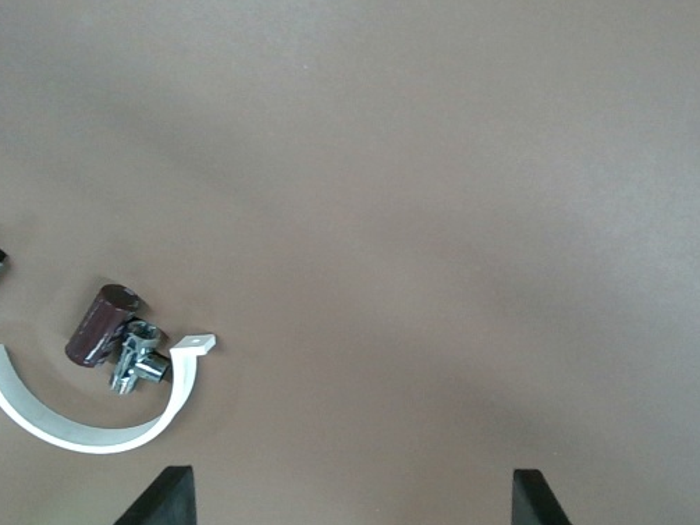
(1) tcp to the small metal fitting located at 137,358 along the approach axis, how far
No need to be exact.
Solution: approx. 10 inches
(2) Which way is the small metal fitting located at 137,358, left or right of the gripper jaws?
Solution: left
